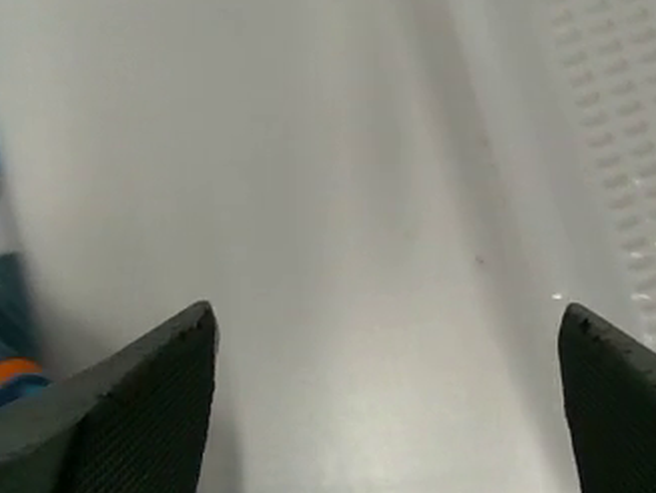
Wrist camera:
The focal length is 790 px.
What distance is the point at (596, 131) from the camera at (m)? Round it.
The depth is 0.37 m.
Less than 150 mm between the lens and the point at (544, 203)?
No
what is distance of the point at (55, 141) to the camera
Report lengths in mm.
About 396 mm.
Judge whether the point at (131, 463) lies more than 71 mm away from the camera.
Yes
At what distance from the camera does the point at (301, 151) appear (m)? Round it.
Around 0.38 m.
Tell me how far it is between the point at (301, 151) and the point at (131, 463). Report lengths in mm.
About 289 mm.
